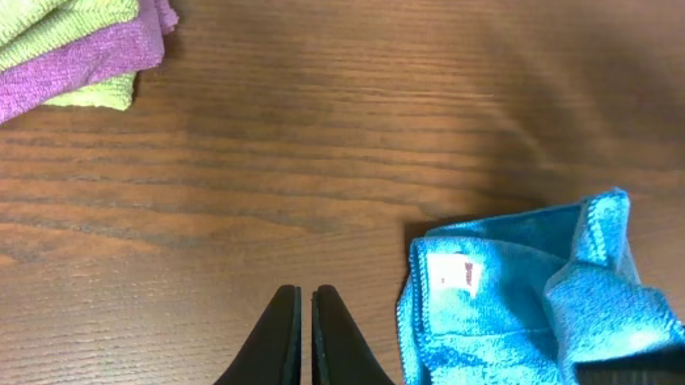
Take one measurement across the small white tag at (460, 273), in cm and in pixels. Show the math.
Physical size ≈ 3.2 cm
Edges: (429, 267), (480, 278)
Apparent size = √((480 - 429)² + (278 - 267)²) = 52 px
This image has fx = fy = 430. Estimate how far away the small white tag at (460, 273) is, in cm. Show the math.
Distance from the camera = focal length × physical size / apparent size = 430 × 3.2 / 52 = 26.5 cm
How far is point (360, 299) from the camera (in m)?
0.263
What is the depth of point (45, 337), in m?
0.218
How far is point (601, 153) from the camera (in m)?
0.338
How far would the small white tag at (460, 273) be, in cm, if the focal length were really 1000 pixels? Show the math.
Distance from the camera = focal length × physical size / apparent size = 1000 × 3.2 / 52 = 61.5 cm
